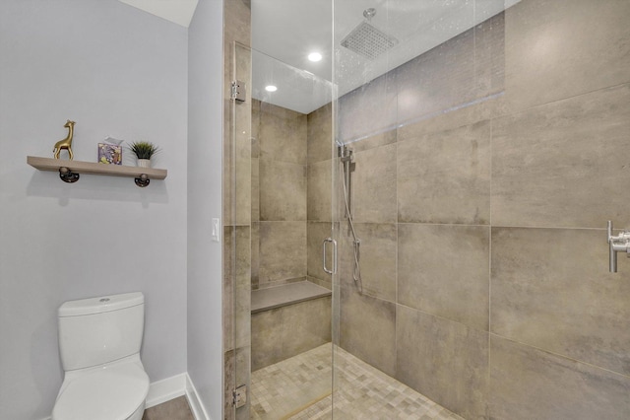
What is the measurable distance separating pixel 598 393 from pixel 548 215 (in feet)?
2.43

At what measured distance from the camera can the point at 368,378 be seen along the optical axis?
1.54 m

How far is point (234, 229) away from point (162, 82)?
4.36 feet

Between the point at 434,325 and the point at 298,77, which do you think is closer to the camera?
the point at 434,325

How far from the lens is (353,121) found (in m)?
1.44

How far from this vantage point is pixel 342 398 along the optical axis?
140 cm

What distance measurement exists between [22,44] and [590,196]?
2984 mm

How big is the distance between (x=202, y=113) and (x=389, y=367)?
6.38 feet

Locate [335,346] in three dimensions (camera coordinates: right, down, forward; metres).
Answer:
(0.11, 0.75, 1.46)

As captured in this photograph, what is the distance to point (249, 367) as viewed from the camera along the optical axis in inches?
59.6

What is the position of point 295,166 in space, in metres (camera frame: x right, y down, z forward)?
(-0.14, -0.33, 2.00)

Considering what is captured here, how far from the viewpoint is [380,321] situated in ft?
5.16

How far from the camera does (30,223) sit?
5.05 ft

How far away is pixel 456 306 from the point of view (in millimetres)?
1437

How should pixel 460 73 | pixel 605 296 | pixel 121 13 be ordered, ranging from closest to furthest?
pixel 605 296 < pixel 460 73 < pixel 121 13

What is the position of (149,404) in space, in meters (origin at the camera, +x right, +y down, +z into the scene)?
(-1.12, 1.31, 1.79)

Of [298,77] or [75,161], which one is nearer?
[75,161]

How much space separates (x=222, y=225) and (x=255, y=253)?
63 cm

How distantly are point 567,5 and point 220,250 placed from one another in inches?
76.5

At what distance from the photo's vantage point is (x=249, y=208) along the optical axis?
5.02 feet

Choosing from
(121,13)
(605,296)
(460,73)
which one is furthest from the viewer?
(121,13)

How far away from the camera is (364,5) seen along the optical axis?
4.65 ft

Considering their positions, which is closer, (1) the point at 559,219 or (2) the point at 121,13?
(1) the point at 559,219
